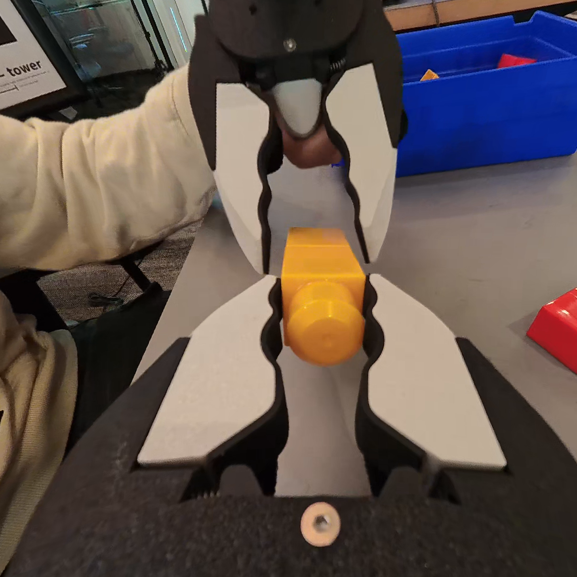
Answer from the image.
**Question:** Camera distance of the spot at pixel (x=53, y=56)? Use mm. No need to be exact.
**Answer:** 578 millimeters

**Question:** Depth-wise, the spot at pixel (x=397, y=25) or the spot at pixel (x=303, y=196): which comes first?
**Answer:** The spot at pixel (x=303, y=196)

**Question:** From the viewpoint of this shot, is the blue bin at (x=520, y=96) under 200 millimeters away? (yes/no)
**Answer:** No

**Question:** Please report the distance between the lens and the spot at pixel (x=536, y=523). Use mm. No need to be exact.
**Answer:** 46 millimeters

**Question:** What's the depth to the spot at pixel (x=478, y=168)? Use mm. No need to be exact.
**Answer:** 365 millimeters

**Question:** Quick one: depth of the spot at pixel (x=265, y=79)? Use mm. No need to be exact.
**Answer:** 163 millimeters

